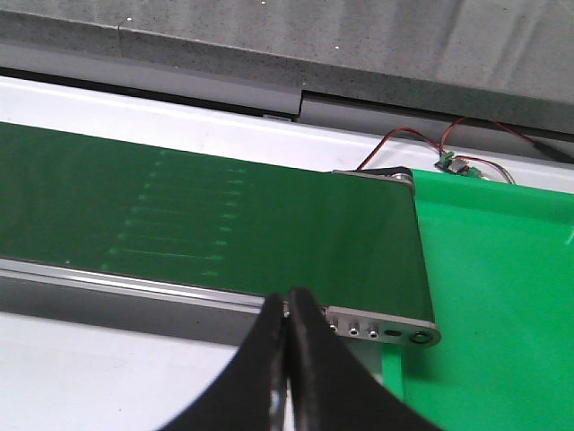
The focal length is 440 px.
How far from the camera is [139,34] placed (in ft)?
1.690

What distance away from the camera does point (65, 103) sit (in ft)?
1.816

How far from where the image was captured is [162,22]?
540mm

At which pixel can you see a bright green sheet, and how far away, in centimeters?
(502, 297), 41.4 centimeters

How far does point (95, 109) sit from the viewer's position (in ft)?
1.811

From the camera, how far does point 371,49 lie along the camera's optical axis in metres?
0.561

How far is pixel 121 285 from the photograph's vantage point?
307 mm

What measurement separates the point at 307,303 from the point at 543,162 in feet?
1.948

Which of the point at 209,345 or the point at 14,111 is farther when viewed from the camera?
the point at 14,111

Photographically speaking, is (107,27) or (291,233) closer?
(291,233)

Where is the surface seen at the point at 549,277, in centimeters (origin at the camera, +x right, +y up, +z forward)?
(26.1, -7.1, 44.0)

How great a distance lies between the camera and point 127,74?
22.26 inches

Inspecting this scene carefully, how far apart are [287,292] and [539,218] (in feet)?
1.106

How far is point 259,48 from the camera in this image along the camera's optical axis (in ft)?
1.714

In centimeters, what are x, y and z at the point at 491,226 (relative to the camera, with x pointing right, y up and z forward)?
(22.6, -2.4, 48.5)

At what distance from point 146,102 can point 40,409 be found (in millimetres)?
389

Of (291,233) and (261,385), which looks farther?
(291,233)

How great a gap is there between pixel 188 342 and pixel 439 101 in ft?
1.296
